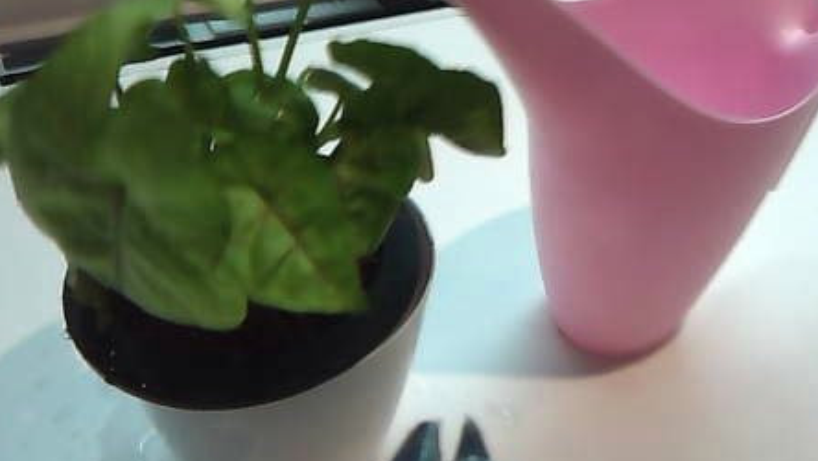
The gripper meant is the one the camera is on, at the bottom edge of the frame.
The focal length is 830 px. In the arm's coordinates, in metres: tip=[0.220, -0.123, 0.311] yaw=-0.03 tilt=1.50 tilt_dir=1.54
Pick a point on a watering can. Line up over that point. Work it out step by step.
Watering can: at (653, 157)
Spot straight below the gripper: below the picture
Error right in the picture: about 0.063 m
Error up in the picture: about 0.207 m
Picture right, in the arm's axes = (cos(yaw), sin(yaw)) = (cos(-0.03), sin(-0.03)) = (1.000, -0.030)
Picture up, in the arm's axes = (-sin(yaw), cos(yaw)) = (0.030, 1.000)
Move = error right * picture right + error up * picture up = 0.063 * (1.000, -0.030) + 0.207 * (0.030, 1.000) = (0.069, 0.205) m
Goal = tip + move = (0.220, -0.123) + (0.069, 0.205) = (0.289, 0.082) m
Length of the move = sqrt(0.069^2 + 0.205^2) = 0.216 m
Already lined up (within 0.02 m)? 0.216 >= 0.02, so no
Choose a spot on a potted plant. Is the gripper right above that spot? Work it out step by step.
Potted plant: at (247, 284)
Spot straight below the gripper: below the picture
Error right in the picture: about -0.063 m
Error up in the picture: about 0.110 m
Picture right, in the arm's axes = (cos(yaw), sin(yaw)) = (cos(-0.03), sin(-0.03)) = (1.000, -0.030)
Picture up, in the arm's axes = (-sin(yaw), cos(yaw)) = (0.030, 1.000)
Move = error right * picture right + error up * picture up = -0.063 * (1.000, -0.030) + 0.110 * (0.030, 1.000) = (-0.060, 0.112) m
Goal = tip + move = (0.220, -0.123) + (-0.060, 0.112) = (0.160, -0.011) m
Length of the move = sqrt((-0.060)^2 + 0.112^2) = 0.127 m
Lined up (within 0.02 m)? 0.127 >= 0.02, so no
